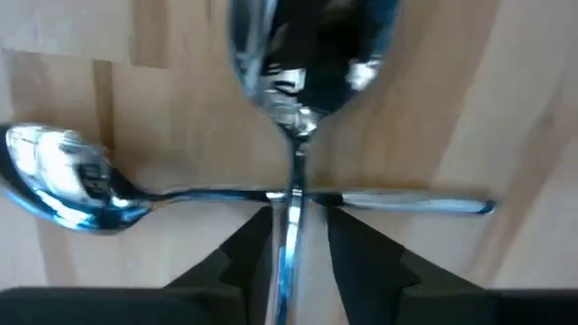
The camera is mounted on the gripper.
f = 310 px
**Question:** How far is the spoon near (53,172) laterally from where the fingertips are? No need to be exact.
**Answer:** Maybe 7 centimeters left.

